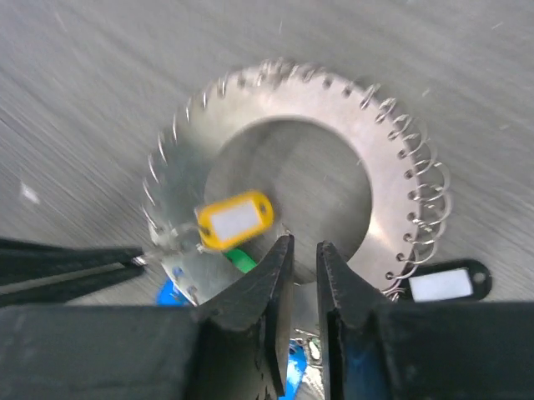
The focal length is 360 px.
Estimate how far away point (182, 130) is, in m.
0.19
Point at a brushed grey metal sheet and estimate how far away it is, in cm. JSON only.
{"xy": [532, 78], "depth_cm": 18.5}
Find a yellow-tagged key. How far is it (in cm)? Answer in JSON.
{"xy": [235, 220], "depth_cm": 17.4}
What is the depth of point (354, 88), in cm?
18.1
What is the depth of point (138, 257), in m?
0.16
